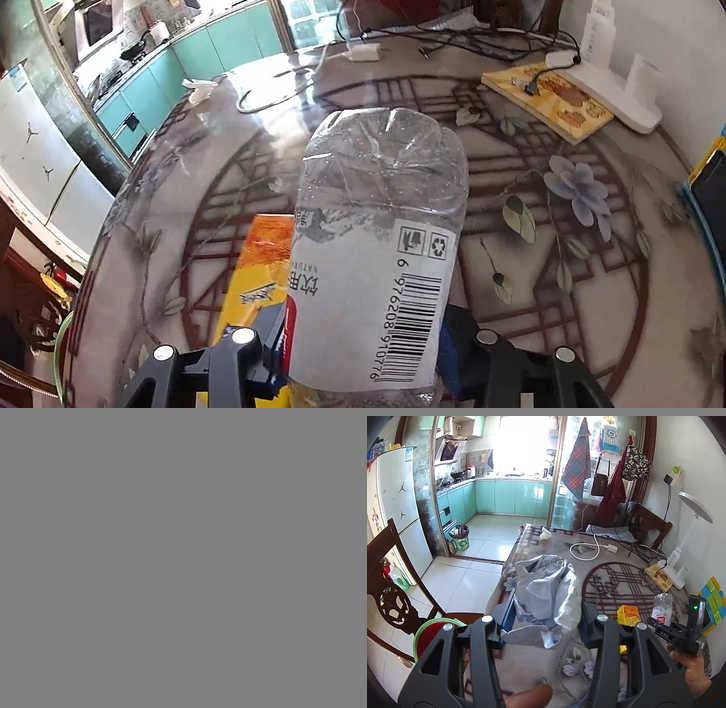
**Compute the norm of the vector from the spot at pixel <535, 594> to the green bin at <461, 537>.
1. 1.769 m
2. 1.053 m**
1

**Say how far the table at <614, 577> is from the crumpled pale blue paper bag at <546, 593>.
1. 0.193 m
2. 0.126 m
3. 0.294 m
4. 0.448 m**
4

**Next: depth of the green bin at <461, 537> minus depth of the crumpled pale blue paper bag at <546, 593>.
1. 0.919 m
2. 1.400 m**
2

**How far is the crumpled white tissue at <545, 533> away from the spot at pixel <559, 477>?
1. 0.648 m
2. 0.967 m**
1

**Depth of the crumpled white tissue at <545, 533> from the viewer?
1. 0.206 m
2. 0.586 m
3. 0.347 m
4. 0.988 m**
2

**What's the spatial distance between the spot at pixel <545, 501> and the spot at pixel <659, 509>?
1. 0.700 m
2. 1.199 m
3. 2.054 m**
3

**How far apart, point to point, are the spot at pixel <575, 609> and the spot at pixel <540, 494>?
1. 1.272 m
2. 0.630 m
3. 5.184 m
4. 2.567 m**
4

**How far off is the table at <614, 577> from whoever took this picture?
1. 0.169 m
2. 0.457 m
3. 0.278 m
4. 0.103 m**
2

